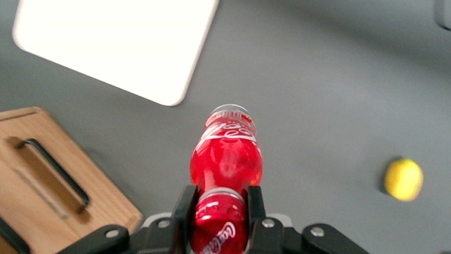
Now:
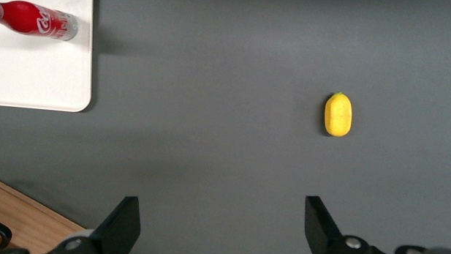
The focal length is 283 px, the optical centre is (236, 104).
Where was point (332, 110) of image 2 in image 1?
[399, 174]
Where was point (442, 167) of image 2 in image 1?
out of view
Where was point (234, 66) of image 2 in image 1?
[320, 106]
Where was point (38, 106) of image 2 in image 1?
[131, 89]
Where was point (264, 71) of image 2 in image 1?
[346, 118]
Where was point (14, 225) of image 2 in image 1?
[86, 191]
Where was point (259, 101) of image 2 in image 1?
[332, 144]
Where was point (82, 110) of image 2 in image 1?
[169, 104]
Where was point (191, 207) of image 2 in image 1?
hidden
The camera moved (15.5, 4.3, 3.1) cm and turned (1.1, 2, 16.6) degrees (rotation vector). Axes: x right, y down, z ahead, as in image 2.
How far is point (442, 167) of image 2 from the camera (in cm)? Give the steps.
Same point in image 1: out of view, so can't triangulate
Depth by eye ≈ 60.8 cm
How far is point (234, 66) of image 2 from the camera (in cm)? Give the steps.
Same point in image 1: (320, 106)
Lens distortion: small
With the camera's turn undone = (320, 106) rotated by (-1.1, -2, -16.6) degrees = (307, 89)
Parallax in x = 307 - 234 = 73 px
Pixels from centre = 307 - 236 = 71 px
Depth = (focal length · move right - pixels from centre · move ahead) / parallax = (283 · 15.5 - 71 · 3.1) / 73 = (4386.5 - 220.1) / 73 = 4166.4 / 73 = 57.1 cm
